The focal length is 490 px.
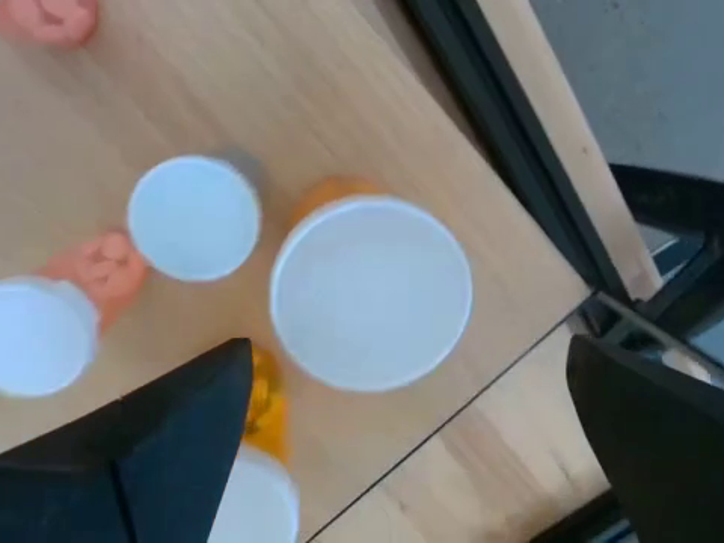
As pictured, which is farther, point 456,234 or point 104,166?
point 456,234

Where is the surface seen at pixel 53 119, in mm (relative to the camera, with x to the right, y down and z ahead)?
(-93, -46, 147)

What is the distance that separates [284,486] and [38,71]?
0.137 m

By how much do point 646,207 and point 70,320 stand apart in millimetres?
269

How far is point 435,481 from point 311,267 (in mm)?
202

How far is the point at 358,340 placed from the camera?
11.6 centimetres

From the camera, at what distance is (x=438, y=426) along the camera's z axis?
202 mm

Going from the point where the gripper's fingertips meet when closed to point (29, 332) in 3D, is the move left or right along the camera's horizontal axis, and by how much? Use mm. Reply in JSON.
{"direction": "left", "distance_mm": 83}

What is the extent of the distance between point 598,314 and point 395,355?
5.53 inches

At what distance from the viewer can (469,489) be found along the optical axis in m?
0.272

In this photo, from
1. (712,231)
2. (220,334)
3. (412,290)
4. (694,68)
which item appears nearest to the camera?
(412,290)

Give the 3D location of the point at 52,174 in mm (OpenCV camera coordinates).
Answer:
(-97, -30, 152)

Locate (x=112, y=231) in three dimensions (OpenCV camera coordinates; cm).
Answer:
(-8.1, -1.3, 16.0)

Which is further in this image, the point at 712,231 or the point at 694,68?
the point at 694,68

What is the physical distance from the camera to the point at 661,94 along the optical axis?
1034 mm

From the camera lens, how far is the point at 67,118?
0.148 m

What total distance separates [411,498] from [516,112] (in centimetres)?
20.6

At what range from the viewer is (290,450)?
0.641 ft

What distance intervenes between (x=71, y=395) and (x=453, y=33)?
0.629 feet

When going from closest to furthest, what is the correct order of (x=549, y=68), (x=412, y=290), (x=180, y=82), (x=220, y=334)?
(x=412, y=290), (x=180, y=82), (x=220, y=334), (x=549, y=68)

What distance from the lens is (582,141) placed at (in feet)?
0.697

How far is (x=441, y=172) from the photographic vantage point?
0.168 m

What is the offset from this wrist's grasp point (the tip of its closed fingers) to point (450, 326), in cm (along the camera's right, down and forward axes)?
(1.0, -0.6, 0.9)

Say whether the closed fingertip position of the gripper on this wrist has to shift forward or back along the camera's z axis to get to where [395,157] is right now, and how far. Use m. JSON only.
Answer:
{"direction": "forward", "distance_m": 0.056}

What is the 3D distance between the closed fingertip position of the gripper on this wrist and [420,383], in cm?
9.0

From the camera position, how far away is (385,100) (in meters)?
0.158

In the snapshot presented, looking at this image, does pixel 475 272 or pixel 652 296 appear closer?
pixel 475 272
